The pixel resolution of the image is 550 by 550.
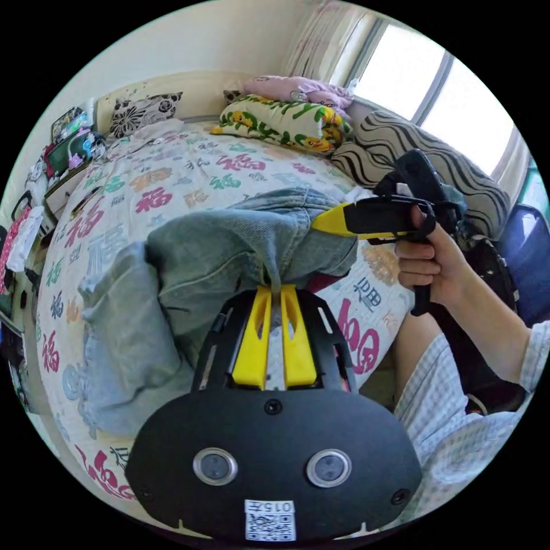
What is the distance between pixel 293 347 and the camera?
74mm

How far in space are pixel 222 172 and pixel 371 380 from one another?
33.59 inches

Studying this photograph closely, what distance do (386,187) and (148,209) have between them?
96.0 cm

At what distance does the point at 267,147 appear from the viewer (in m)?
0.805

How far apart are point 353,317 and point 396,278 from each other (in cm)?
26.4

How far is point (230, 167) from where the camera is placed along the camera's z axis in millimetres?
568

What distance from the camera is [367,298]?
15.44 inches

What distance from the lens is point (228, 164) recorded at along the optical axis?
0.579 metres

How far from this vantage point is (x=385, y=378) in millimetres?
338

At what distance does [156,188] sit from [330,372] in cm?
70.2

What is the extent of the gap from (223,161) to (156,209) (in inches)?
15.76

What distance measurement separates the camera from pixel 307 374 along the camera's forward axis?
61 mm

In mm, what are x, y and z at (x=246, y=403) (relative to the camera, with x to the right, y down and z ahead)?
(-11, 43, 46)

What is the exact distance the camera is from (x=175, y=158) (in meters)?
0.568

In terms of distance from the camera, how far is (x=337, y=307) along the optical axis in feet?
1.172

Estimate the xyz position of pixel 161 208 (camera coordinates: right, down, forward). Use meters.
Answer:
(-0.350, -0.218, 0.386)

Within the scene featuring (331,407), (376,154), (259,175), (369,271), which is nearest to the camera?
(331,407)

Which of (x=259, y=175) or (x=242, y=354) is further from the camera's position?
(x=259, y=175)

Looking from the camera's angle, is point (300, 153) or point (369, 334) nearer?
point (369, 334)

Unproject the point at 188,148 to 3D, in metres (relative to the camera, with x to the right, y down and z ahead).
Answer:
(-0.503, -0.743, 0.643)

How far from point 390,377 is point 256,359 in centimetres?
49.7

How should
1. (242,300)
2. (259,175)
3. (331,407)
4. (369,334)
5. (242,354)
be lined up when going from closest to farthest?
1. (331,407)
2. (242,354)
3. (242,300)
4. (369,334)
5. (259,175)

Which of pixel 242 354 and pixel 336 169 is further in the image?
pixel 336 169
